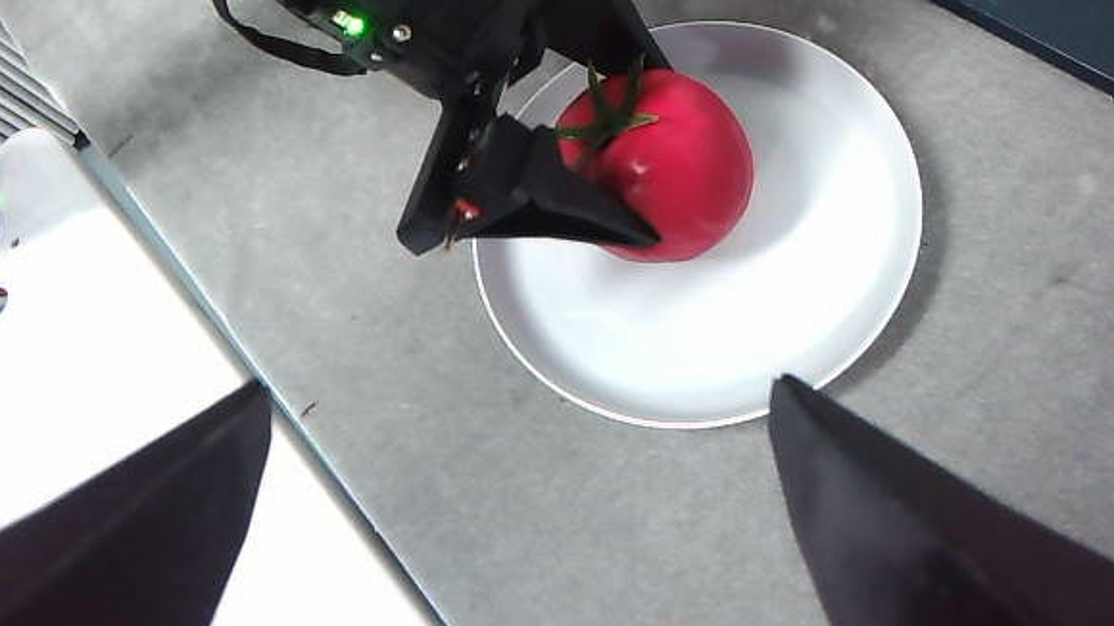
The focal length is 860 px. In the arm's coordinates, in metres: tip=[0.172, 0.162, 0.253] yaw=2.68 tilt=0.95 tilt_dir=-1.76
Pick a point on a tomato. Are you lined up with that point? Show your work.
Tomato: pixel (652, 137)
Where the gripper would land if lowered vertically: (745, 591)
Gap right in the image: about -0.005 m
Gap up in the image: about 0.143 m
Image right, in the arm's axes = (cos(yaw), sin(yaw)) = (cos(2.68), sin(2.68)) = (-0.895, 0.445)
Image up, in the arm's axes = (-sin(yaw), cos(yaw)) = (-0.445, -0.895)
Move = gap right * image right + gap up * image up = -0.005 * (-0.895, 0.445) + 0.143 * (-0.445, -0.895) = (-0.059, -0.130) m
Goal = tip + move = (0.172, 0.162) + (-0.059, -0.130) = (0.113, 0.032) m
Length of the move = sqrt((-0.059)^2 + (-0.130)^2) = 0.143 m
Lined up (within 0.02 m)? 0.143 >= 0.02, so no
